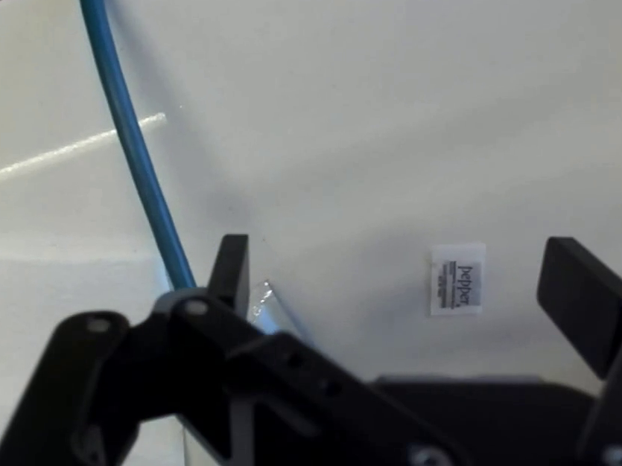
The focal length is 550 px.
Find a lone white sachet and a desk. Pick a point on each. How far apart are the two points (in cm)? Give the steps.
Lone white sachet: pixel (456, 279), depth ≈ 26.3 cm
Desk: pixel (480, 117), depth ≈ 23.2 cm
Offset across the image ≈ 7.4 cm
Depth offset = 26.3 − 23.2 = 3.1 cm
Total distance = √(offset across the image² + depth offset²) = √(7.4² + 3.1²) = 8.0 cm
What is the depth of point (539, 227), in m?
0.253
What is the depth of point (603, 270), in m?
0.134
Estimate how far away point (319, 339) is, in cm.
27.5
